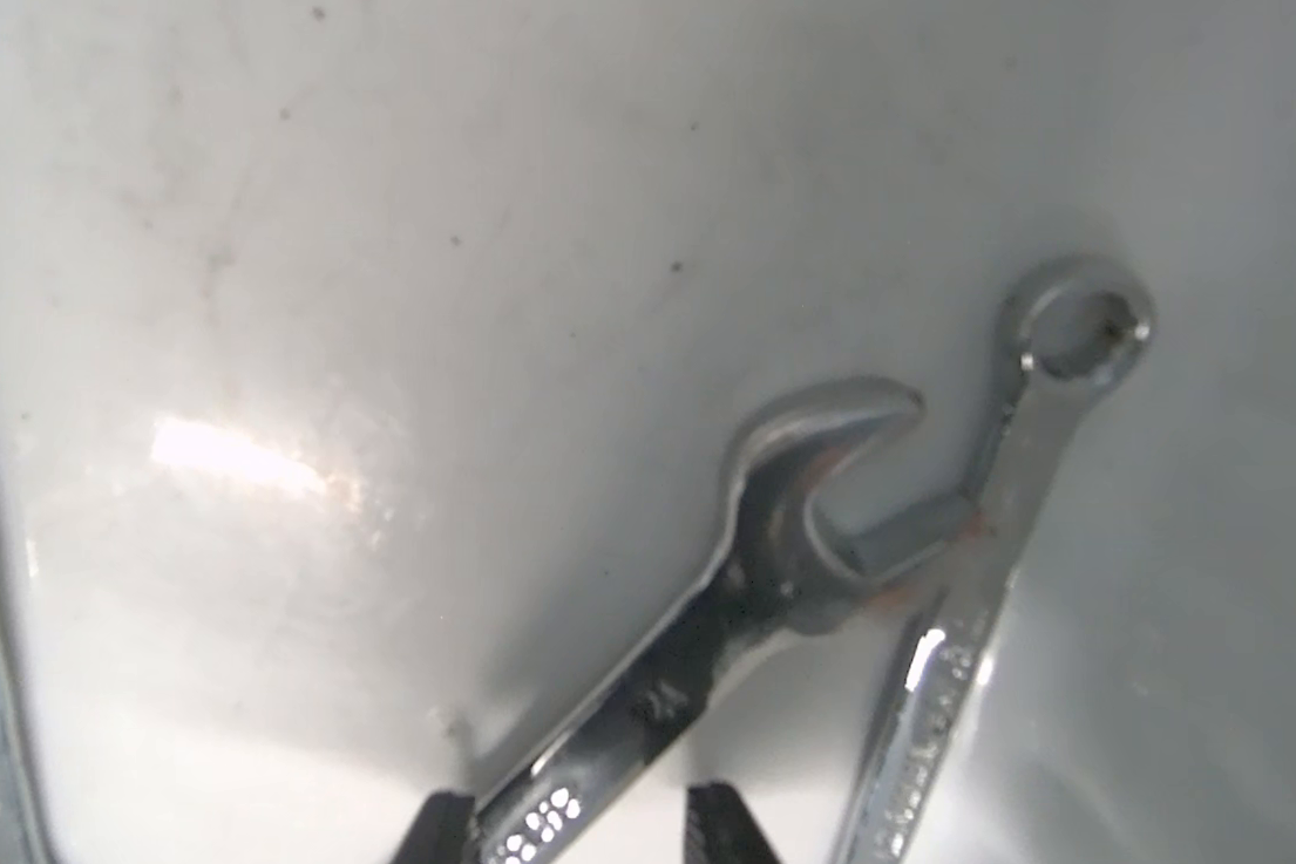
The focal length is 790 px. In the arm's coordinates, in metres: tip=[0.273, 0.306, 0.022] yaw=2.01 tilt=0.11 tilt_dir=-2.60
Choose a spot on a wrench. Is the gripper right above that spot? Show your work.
Wrench: at (667, 677)
Where the gripper would land: (563, 779)
Error right in the image ≈ 0.013 m
Error up in the image ≈ 0.015 m
Image right, in the arm's axes = (cos(yaw), sin(yaw)) = (cos(2.01), sin(2.01)) = (-0.425, 0.905)
Image up, in the arm's axes = (-sin(yaw), cos(yaw)) = (-0.905, -0.425)
Move = error right × image right + error up × image up = 0.013 × (-0.425, 0.905) + 0.015 × (-0.905, -0.425) = (-0.019, 0.005) m
Goal = tip + move = (0.273, 0.306) + (-0.019, 0.005) = (0.254, 0.311) m
Distance to move = √((-0.019)² + 0.005²) = 0.01965 m
Lined up (within 0.02 m)? 0.01965 < 0.02, so yes
